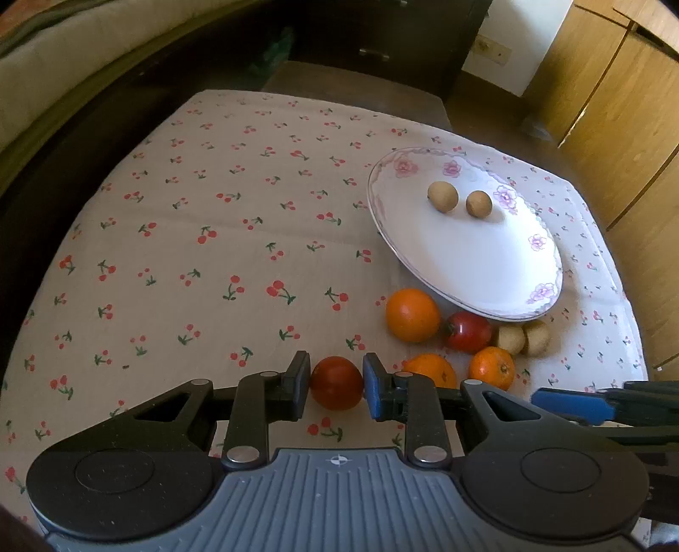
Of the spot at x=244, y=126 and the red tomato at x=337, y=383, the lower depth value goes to the red tomato at x=337, y=383.
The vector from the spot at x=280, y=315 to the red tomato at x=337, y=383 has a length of 6.7cm.
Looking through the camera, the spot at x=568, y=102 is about 78.9cm away.
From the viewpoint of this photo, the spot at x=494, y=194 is 28.5cm away.
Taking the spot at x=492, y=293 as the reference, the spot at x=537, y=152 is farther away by 78.1cm.
